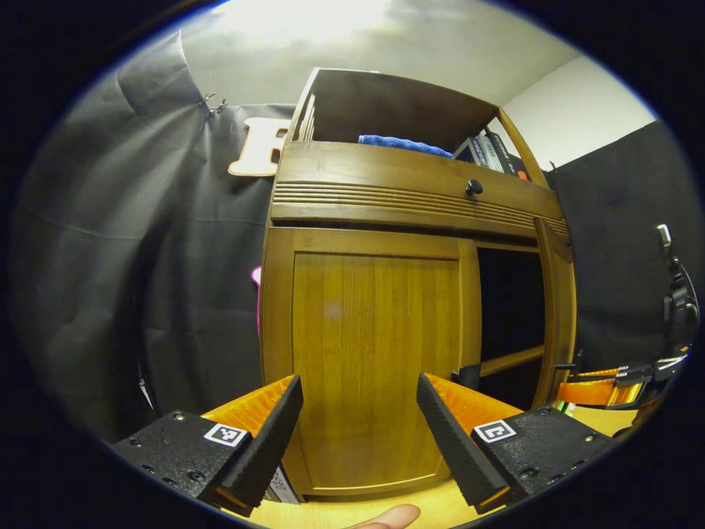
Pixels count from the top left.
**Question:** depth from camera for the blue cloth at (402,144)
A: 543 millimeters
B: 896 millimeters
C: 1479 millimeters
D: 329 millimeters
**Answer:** D

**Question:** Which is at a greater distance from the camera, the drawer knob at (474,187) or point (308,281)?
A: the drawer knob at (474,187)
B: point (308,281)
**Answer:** A

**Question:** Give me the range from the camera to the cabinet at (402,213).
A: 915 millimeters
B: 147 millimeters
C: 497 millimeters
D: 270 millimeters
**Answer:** D

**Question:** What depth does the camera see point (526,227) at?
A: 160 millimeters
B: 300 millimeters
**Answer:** B

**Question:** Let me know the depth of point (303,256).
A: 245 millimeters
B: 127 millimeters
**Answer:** A

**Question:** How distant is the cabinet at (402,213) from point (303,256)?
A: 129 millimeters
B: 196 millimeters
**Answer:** A

